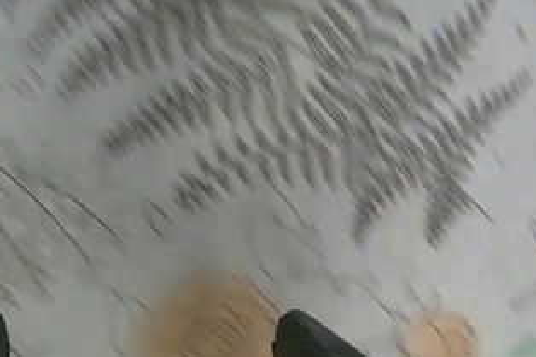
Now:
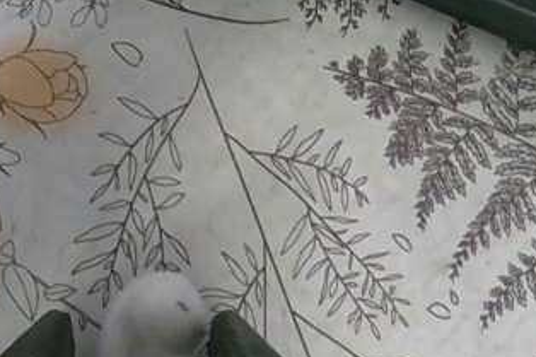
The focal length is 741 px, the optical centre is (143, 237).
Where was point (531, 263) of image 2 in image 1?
[109, 44]
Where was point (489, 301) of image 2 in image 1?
[71, 81]
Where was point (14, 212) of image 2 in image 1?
out of view
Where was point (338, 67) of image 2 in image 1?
out of view
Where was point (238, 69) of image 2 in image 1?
out of view
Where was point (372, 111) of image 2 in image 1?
out of view
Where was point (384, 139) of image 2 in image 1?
out of view
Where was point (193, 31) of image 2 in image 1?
out of view
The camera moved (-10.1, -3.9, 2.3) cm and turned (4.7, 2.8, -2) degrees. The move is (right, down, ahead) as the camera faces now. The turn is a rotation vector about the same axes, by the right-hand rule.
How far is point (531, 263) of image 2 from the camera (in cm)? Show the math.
Same point in image 1: (109, 44)
Lens distortion: small
With the camera's turn undone = (109, 44) rotated by (-4.7, -2.8, 2) degrees = (79, 106)
Shift in x = 79 - 531 = -452 px
Pixels from centre = 79 - 143 = -64 px
Depth = (focal length × move right - pixels from centre × move ahead) / shift = (741 × (-10.1) - (-64) × 2.3) / (-452) = (-7484.1 - (-147.2)) / (-452) = -7336.9 / (-452) = 16.2 cm
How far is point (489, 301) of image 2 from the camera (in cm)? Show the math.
Same point in image 1: (71, 81)
Lens distortion: small
With the camera's turn undone = (71, 81) rotated by (-4.7, -2.8, 2) degrees = (40, 140)
Shift in x = 40 - 489 = -449 px
Pixels from centre = 40 - 143 = -103 px
Depth = (focal length × move right - pixels from centre × move ahead) / shift = (741 × (-10.1) - (-103) × 2.3) / (-449) = (-7484.1 - (-236.9)) / (-449) = -7247.2 / (-449) = 16.1 cm
